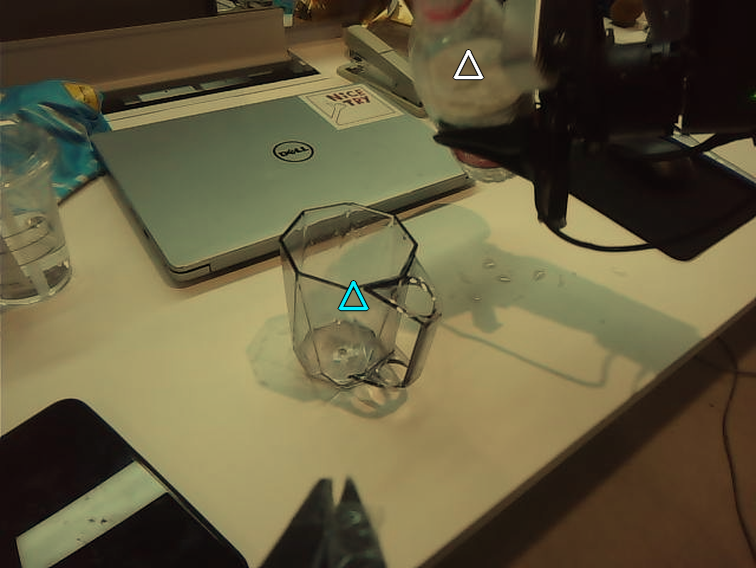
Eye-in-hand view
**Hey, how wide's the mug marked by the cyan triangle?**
3 inches

